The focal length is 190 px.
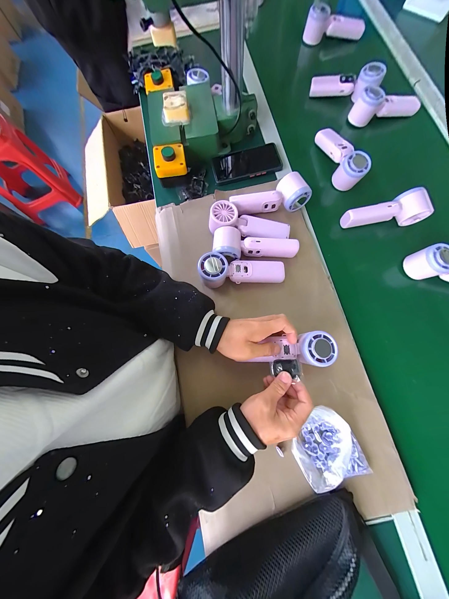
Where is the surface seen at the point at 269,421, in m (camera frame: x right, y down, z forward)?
(0.061, 0.162, 0.254)

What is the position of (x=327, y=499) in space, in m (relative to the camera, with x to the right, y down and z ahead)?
(0.155, 0.300, 0.287)

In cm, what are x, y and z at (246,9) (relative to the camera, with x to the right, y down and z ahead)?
(3.7, -48.8, 32.2)

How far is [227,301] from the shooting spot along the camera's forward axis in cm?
39.1

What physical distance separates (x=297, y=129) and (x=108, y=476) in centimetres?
89.2

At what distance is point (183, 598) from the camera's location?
0.905ft

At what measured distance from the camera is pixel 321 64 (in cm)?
61.8

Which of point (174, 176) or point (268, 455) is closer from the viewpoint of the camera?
point (268, 455)

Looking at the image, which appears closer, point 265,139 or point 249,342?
point 249,342

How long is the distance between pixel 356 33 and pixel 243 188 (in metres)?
0.619

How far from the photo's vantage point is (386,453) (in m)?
0.313

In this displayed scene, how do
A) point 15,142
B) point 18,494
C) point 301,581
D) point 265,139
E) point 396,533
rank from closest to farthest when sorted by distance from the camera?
1. point 18,494
2. point 301,581
3. point 396,533
4. point 265,139
5. point 15,142

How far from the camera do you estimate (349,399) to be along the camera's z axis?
0.336 m

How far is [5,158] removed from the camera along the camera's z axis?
993 millimetres

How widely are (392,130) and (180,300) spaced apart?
70.9 centimetres

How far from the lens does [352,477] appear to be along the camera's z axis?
1.015 ft

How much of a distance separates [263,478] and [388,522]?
0.672ft

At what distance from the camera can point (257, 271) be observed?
36.0 cm

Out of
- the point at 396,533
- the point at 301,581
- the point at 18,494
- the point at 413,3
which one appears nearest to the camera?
the point at 18,494

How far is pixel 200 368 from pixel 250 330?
135 mm

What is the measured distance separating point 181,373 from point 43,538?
22.5 centimetres

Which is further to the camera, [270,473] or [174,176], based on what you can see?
[174,176]

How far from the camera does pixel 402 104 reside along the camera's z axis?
1.515 ft
